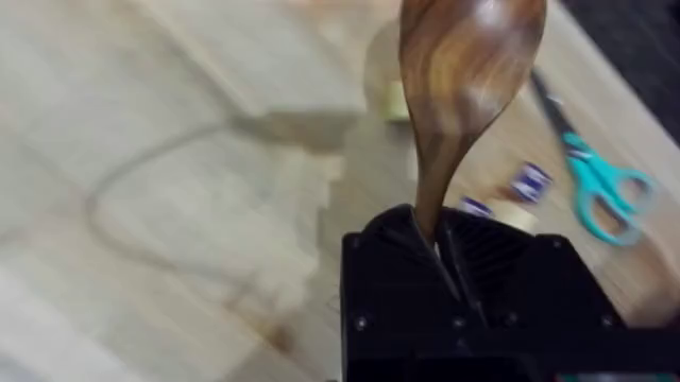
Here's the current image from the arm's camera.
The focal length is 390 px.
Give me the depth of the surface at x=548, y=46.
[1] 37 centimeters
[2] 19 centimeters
[1] 37 centimeters
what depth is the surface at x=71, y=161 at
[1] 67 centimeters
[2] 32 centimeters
[2] 32 centimeters
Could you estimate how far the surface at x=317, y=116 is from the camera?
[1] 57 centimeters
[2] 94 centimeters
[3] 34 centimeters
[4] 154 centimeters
[3] 34 centimeters
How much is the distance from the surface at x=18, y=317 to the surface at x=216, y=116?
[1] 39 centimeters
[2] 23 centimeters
[2] 23 centimeters
